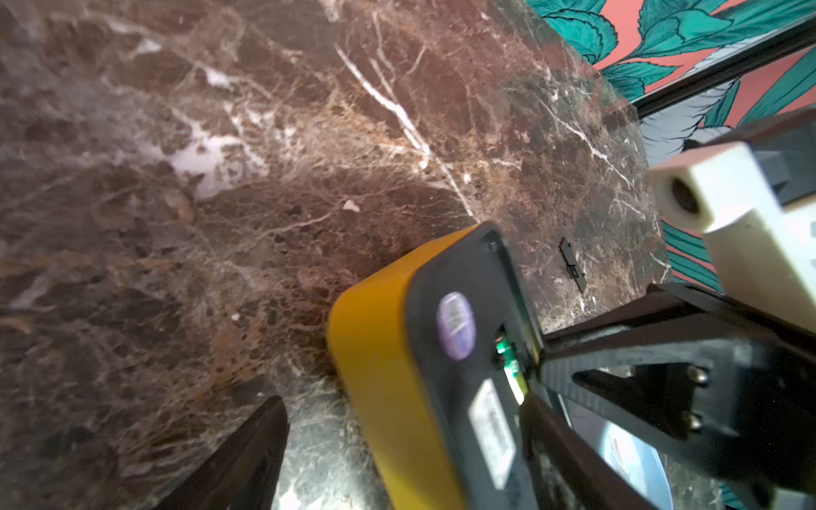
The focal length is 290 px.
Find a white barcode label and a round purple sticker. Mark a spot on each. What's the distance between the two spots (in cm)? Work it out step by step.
White barcode label: at (485, 413), depth ≈ 11.2 cm
Round purple sticker: at (454, 312), depth ≈ 11.2 cm
Offset in the image plane ≈ 3.9 cm
Depth offset = 11.2 - 11.2 = 0.0 cm
Total distance = sqrt(offset in the image plane^2 + depth offset^2) = sqrt(3.9^2 + 0.0^2) = 3.9 cm
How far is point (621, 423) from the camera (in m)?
0.143
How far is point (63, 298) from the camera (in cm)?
8.6
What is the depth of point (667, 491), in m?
0.217
